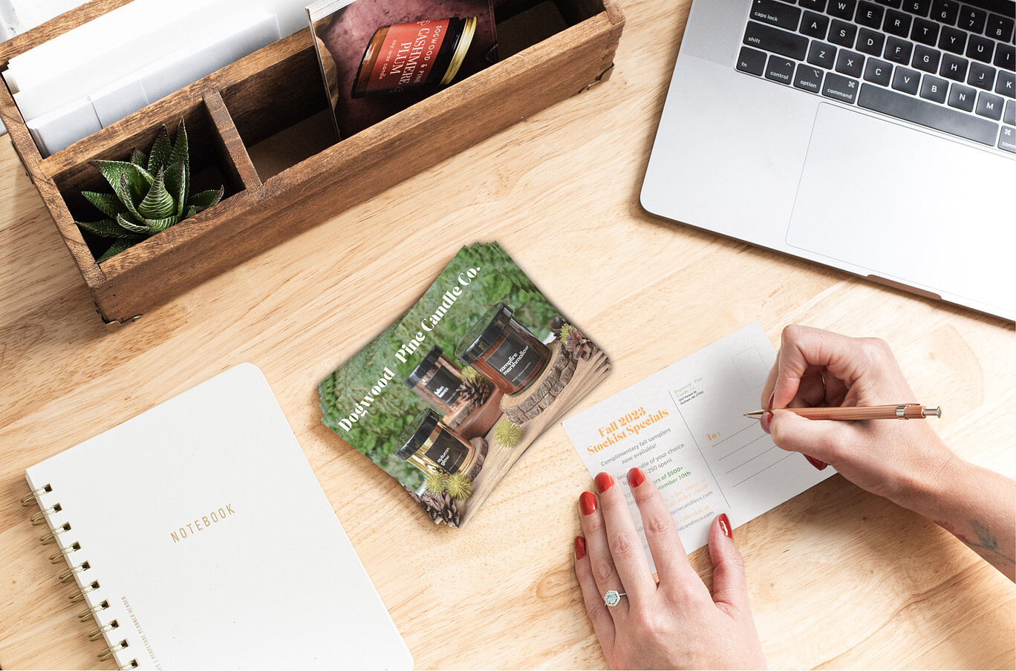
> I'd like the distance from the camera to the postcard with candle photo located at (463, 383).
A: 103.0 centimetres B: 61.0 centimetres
B
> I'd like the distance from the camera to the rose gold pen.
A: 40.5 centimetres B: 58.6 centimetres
B
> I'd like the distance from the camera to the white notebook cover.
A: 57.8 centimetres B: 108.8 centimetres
A
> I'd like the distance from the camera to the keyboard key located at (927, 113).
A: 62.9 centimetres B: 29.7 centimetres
A
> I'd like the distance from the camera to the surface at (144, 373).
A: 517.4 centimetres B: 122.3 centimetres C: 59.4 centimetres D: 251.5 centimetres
C
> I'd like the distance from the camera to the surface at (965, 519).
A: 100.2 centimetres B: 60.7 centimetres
B
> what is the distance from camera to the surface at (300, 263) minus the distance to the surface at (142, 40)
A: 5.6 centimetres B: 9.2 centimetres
B
